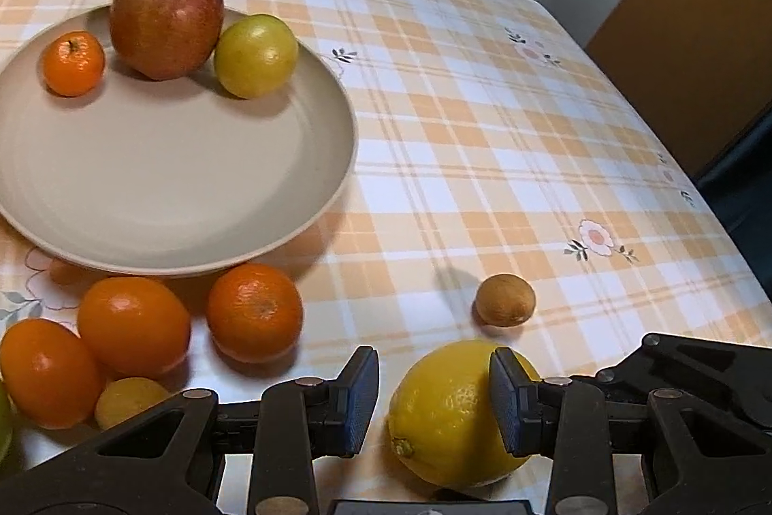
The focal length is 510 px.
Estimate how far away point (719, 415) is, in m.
0.08
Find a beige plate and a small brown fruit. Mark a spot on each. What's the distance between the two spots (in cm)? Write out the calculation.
Beige plate: pixel (141, 176), depth ≈ 21.1 cm
Small brown fruit: pixel (504, 295), depth ≈ 23.9 cm
Offset in the image plane ≈ 18.0 cm
Depth offset = 23.9 − 21.1 = 2.8 cm
Distance = √(offset in the image plane² + depth offset²) = √(18.0² + 2.8²) = 18.2 cm
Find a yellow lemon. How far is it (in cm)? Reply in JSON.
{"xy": [443, 431], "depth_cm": 14.8}
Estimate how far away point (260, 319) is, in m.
0.17
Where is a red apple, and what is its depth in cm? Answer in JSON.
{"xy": [163, 16], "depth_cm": 21.3}
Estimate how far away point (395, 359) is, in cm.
22.0
